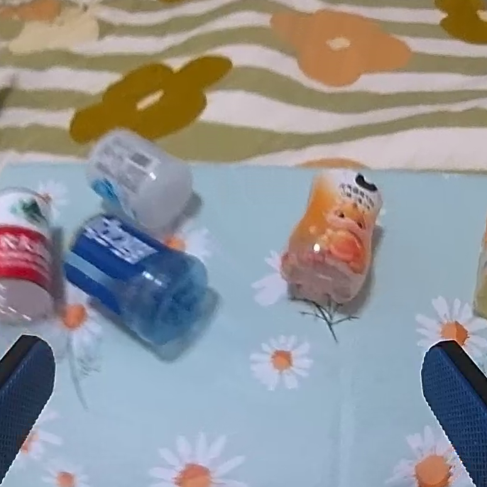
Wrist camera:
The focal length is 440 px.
Which way, right or left in the image, would the orange cup near (336, 236) be shoved if the blue cup near (141, 279) were pushed straight into it? Answer: right
If a scanner swept across the photo starting from its right edge, which would it reach first, the orange cup near (336, 236) or the blue cup near (141, 279)? Answer: the orange cup
Which way does the red-label cup near (15, 265) travel if it's shoved outward, away from the photo's middle, left or right? Answer: left
